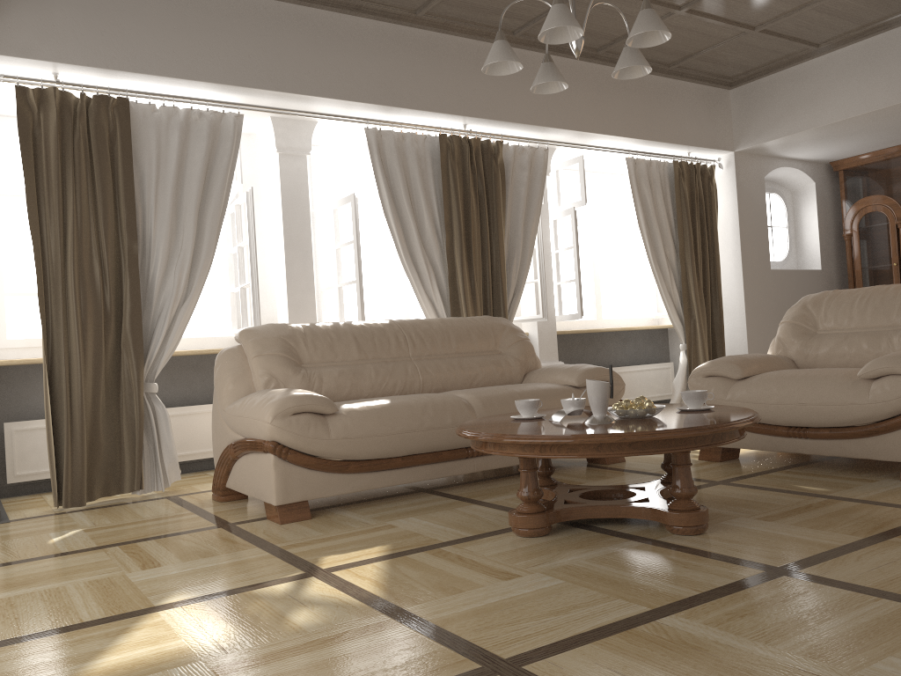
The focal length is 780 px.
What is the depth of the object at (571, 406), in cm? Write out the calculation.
Edges: (551, 416), (588, 416)
Real span: about 14.4 cm
Apparent span = 588 - 551 = 37 px
Distance from the camera = focal length * real span / apparent span = 780 * 14.4 / 37 = 303.6 cm
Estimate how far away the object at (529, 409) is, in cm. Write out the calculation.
Edges: (514, 404), (541, 404)
Real span: about 11.2 cm
Apparent span = 541 - 514 = 27 px
Distance from the camera = focal length * real span / apparent span = 780 * 11.2 / 27 = 323.6 cm
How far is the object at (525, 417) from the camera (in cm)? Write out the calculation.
Edges: (510, 418), (545, 416)
Real span: about 14.4 cm
Apparent span = sqrt((545 - 510)^2 + (418 - 416)^2) = 35 px
Distance from the camera = focal length * real span / apparent span = 780 * 14.4 / 35 = 320.9 cm
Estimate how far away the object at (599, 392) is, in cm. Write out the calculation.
Edges: (609, 368), (610, 423)
Real span: about 20.1 cm
Apparent span = sqrt((610 - 609)^2 + (423 - 368)^2) = 55 px
Distance from the camera = focal length * real span / apparent span = 780 * 20.1 / 55 = 285.1 cm
